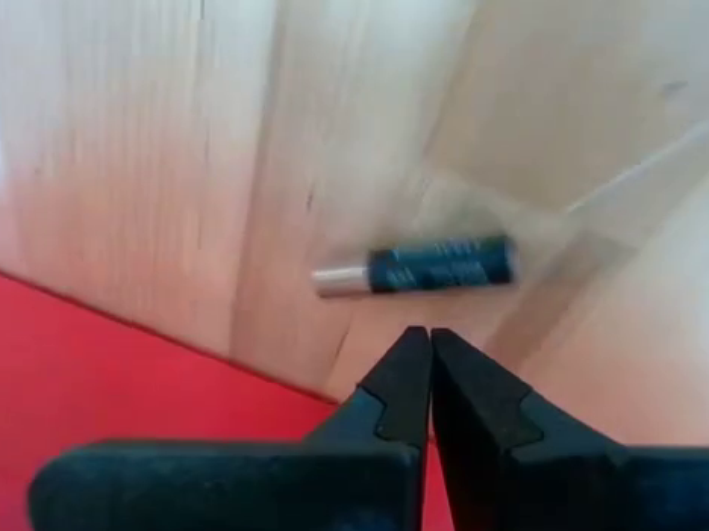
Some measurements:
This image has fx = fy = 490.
<question>does the dark battery at <414, 268> sit closer to the lens than point <105, 271> does</question>
<answer>yep</answer>
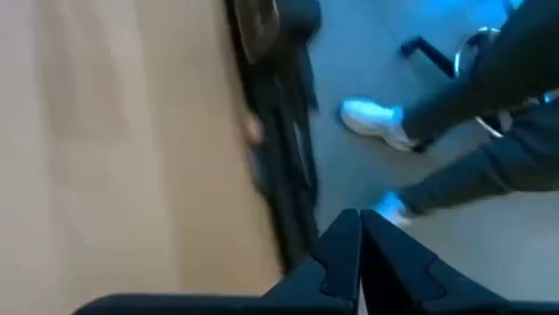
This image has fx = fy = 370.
<question>does point <14, 278> sit closer to the lens than point <128, 102> does</question>
<answer>yep</answer>
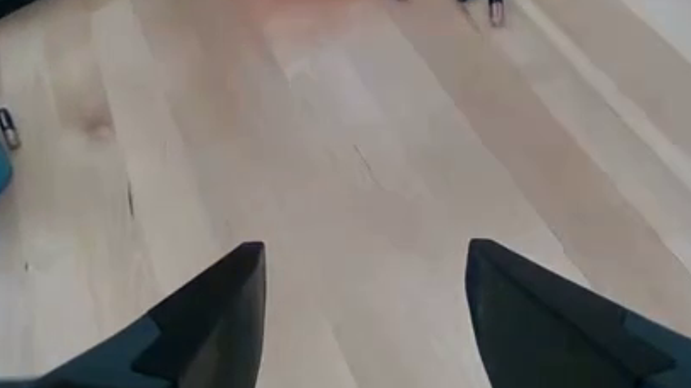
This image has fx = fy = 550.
<question>does point <455, 342> sit closer to the lens than point <91, 324> does</question>
<answer>yep</answer>
